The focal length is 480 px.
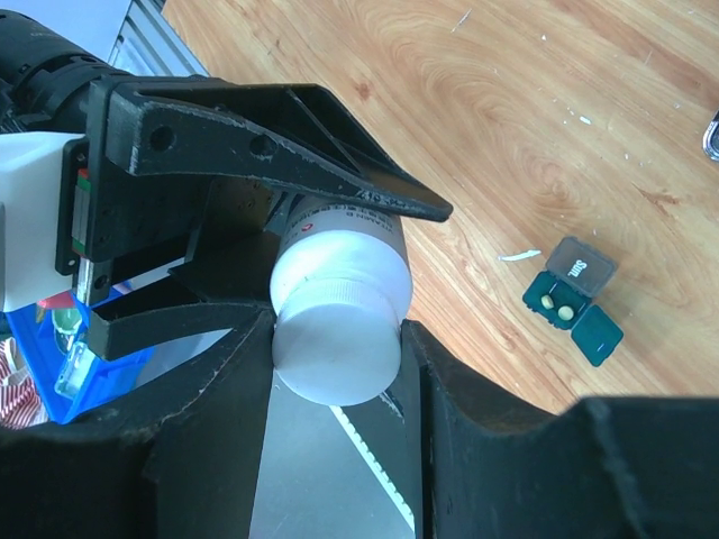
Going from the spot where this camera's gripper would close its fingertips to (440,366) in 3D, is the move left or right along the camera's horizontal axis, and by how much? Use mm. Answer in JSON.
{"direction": "right", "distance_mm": 24}

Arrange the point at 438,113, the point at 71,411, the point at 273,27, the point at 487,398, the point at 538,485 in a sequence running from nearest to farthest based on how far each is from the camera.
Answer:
the point at 538,485
the point at 487,398
the point at 438,113
the point at 273,27
the point at 71,411

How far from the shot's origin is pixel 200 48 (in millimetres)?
582

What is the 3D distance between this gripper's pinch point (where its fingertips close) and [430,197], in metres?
0.072

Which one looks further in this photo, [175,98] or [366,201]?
[366,201]

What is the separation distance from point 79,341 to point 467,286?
1.782 feet

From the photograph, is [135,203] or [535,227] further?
[535,227]

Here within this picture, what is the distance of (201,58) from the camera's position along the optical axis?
58.1 centimetres

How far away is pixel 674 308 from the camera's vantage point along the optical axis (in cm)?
31.3

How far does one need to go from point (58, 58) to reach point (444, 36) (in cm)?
30.2

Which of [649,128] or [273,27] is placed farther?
[273,27]

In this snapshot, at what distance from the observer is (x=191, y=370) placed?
98 millimetres

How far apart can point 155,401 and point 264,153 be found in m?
0.098

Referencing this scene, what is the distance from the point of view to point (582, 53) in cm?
33.7

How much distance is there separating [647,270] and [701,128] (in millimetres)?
94

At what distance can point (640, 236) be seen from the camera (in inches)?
12.68

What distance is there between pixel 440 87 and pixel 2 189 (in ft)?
1.125

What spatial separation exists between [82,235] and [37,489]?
0.411 feet

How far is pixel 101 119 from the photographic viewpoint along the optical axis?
0.425 feet

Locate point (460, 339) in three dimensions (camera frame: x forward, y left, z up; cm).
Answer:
(40.2, -8.4, -5.8)

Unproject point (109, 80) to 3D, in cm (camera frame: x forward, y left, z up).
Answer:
(12.8, 6.7, 5.1)

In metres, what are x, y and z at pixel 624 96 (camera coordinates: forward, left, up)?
(0.323, -0.178, 0.117)

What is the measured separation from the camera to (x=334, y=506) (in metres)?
0.491

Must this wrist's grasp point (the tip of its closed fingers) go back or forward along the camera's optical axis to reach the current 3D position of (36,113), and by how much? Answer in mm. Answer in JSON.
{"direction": "forward", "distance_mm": 26}

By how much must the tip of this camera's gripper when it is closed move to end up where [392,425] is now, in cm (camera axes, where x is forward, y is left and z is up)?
(29.2, -3.8, -12.5)

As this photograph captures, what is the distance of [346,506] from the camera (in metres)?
0.482

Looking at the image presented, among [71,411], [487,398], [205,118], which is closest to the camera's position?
[487,398]
